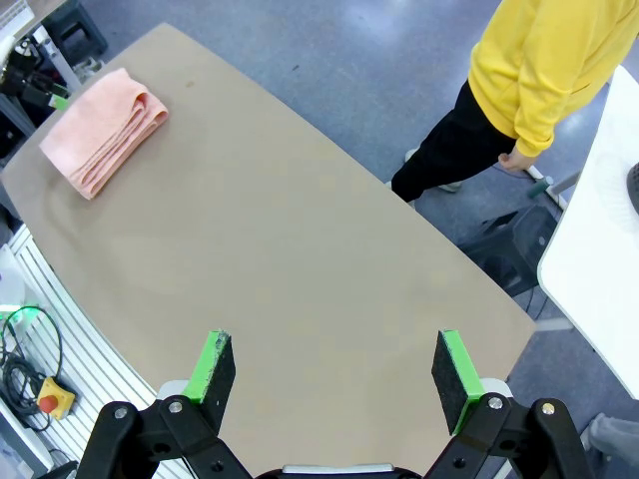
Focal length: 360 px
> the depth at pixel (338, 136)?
About 1740 mm
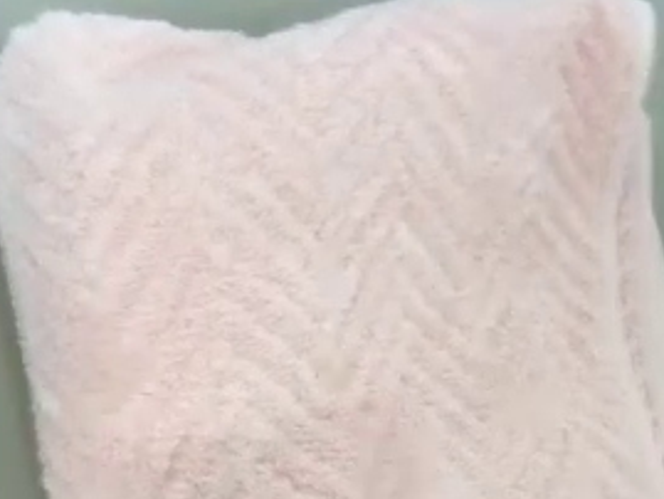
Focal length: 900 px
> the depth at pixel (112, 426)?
About 204 mm
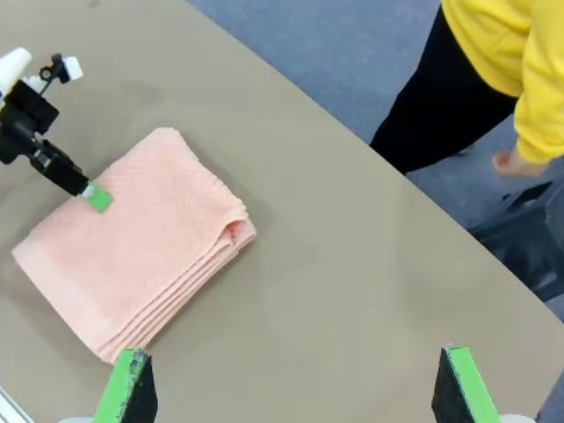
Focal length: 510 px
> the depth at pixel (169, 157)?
About 634 mm
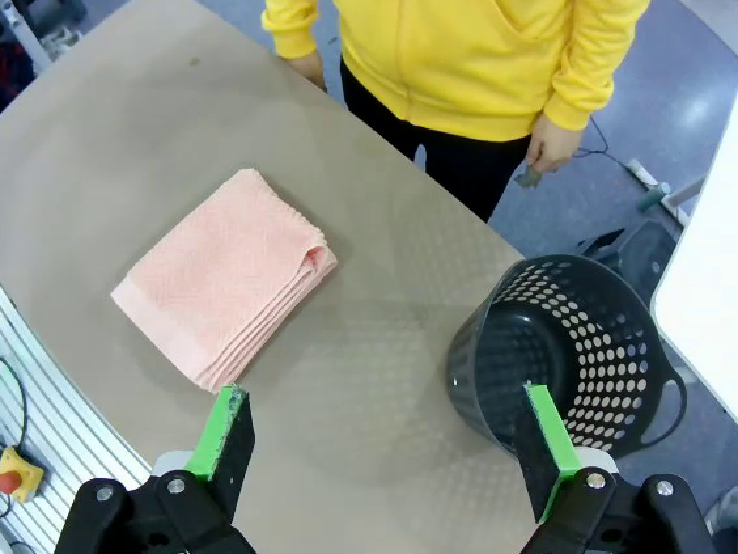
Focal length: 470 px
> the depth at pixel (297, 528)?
About 583 mm
